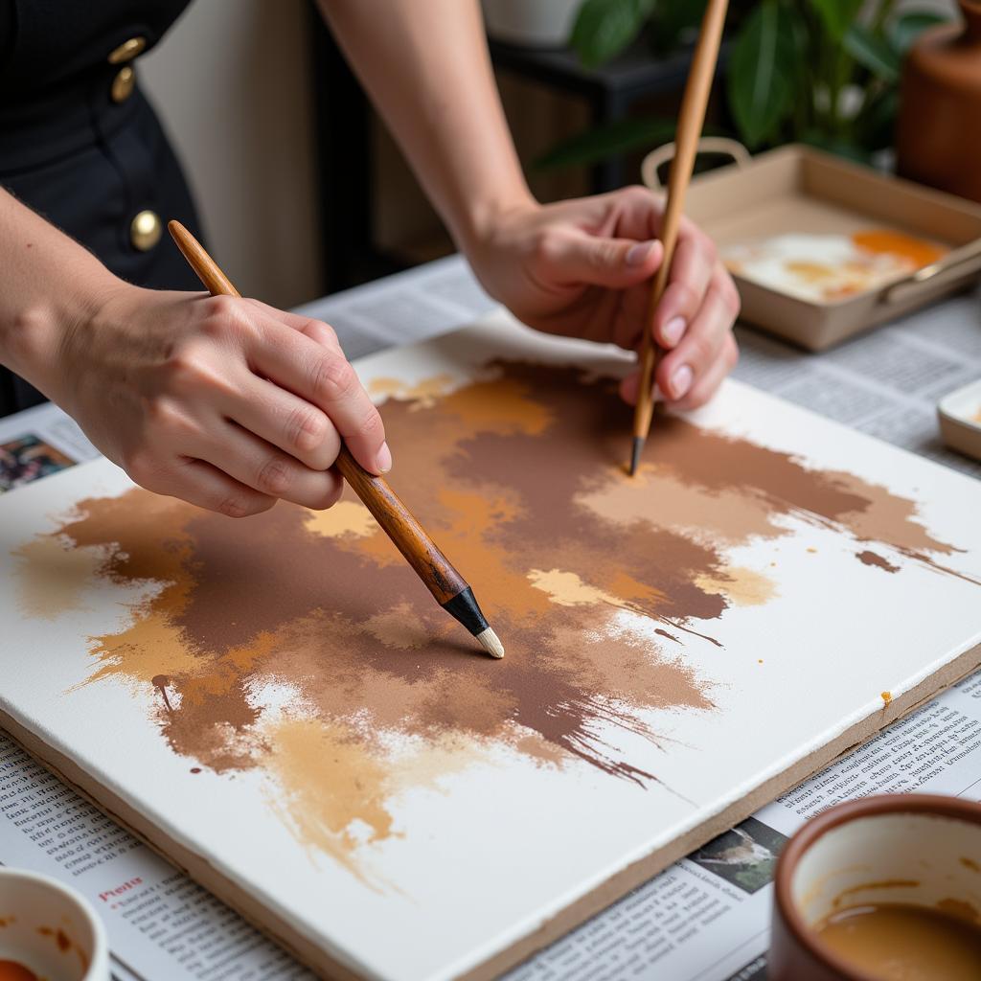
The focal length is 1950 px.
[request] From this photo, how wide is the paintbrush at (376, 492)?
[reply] 1.2 centimeters
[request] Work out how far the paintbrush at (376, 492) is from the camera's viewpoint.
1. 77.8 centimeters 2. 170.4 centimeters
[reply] 1
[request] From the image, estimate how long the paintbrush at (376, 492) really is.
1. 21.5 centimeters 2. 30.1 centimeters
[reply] 1
